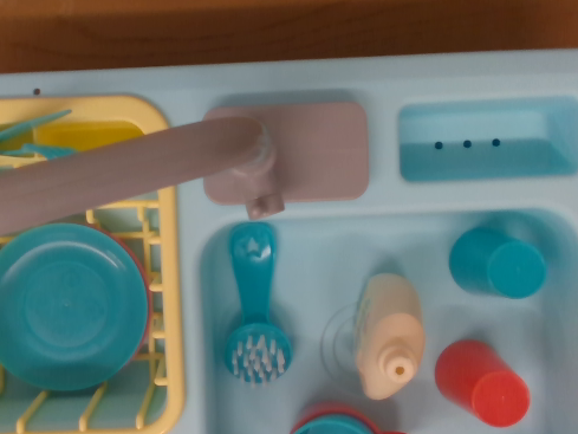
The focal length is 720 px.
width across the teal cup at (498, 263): 3.3 centimeters
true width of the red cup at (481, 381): 3.3 centimeters
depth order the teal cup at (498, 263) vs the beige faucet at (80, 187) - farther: The teal cup
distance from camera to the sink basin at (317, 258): 43.8 centimeters
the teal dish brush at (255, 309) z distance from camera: 43.0 centimeters
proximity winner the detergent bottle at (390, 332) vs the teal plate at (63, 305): The detergent bottle
